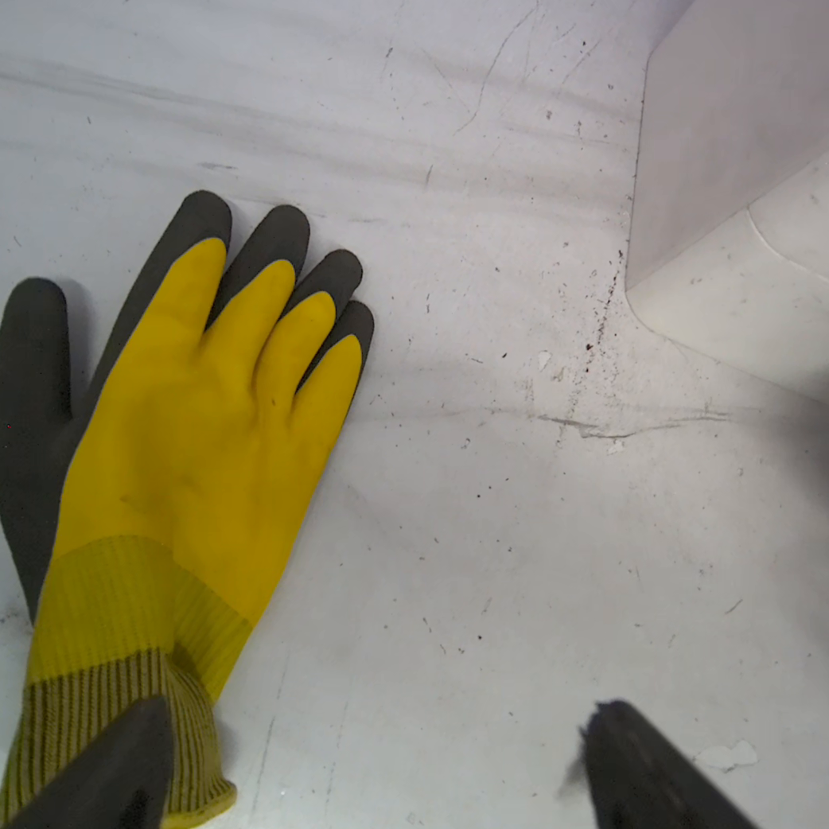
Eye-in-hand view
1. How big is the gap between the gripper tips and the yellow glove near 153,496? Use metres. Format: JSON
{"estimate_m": 0.126}
